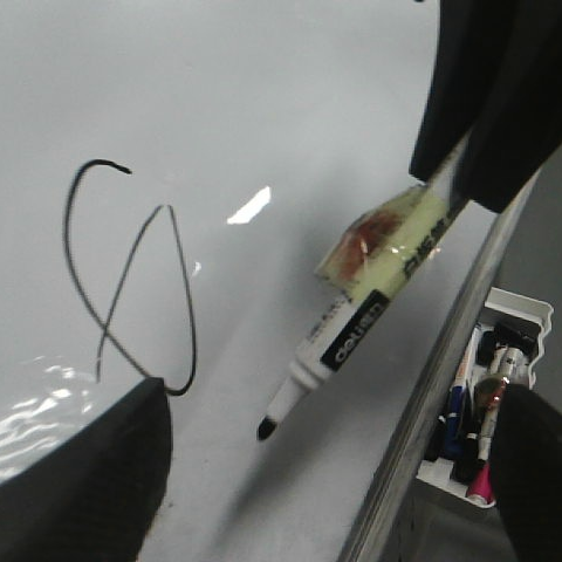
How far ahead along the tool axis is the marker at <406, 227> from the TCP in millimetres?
I'd say 44 millimeters.

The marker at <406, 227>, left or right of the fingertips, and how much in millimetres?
Roughly 20 millimeters to the right.

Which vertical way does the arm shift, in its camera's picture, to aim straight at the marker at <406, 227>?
In the picture, up.

